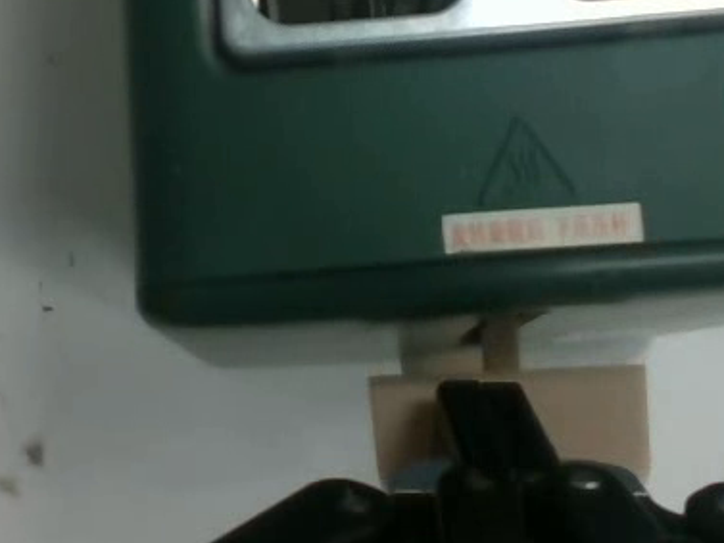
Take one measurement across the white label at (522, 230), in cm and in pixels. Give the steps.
Actual span: about 3.1 cm
Edges: (444, 235), (641, 223)
Span in the image = sqrt((641 - 444)^2 + (235 - 223)^2) = 197 px
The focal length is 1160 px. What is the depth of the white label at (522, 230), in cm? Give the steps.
Distance = focal length * actual span / span in the image = 1160 * 3.1 / 197 = 18.3 cm
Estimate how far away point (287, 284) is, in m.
0.187
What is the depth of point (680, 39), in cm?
19.1
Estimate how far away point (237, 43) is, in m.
0.191
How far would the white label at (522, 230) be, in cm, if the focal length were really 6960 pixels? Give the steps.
Distance = focal length * actual span / span in the image = 6960 * 3.1 / 197 = 109.5 cm
